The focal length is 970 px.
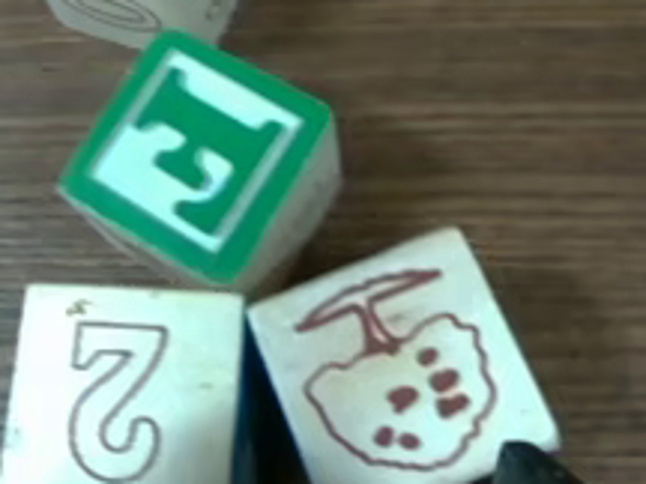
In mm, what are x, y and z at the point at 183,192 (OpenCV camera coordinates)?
(-20, -7, 136)

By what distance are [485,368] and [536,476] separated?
0.039 metres

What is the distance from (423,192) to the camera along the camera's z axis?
16.5cm

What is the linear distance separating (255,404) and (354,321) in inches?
0.82

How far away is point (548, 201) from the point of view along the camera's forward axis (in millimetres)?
164

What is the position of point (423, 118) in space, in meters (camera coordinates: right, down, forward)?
(0.017, -0.022, 0.169)

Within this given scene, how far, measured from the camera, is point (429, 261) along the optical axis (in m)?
0.131

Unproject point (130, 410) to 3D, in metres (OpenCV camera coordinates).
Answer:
(-0.025, 0.022, 0.128)

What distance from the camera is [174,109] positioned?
139 millimetres

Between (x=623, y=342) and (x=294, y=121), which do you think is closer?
(x=294, y=121)

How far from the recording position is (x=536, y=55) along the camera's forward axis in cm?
17.0

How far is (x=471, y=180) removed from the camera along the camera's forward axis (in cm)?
16.5

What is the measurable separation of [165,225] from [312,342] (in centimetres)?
2.6

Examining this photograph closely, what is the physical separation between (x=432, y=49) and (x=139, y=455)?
0.287ft

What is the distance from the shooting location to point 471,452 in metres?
0.125

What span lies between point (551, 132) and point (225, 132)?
2.36 inches

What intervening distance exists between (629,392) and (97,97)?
101mm

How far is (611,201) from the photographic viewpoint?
163 millimetres

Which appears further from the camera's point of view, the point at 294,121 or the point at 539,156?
the point at 539,156

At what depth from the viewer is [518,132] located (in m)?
0.167

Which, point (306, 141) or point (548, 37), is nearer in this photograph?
point (306, 141)
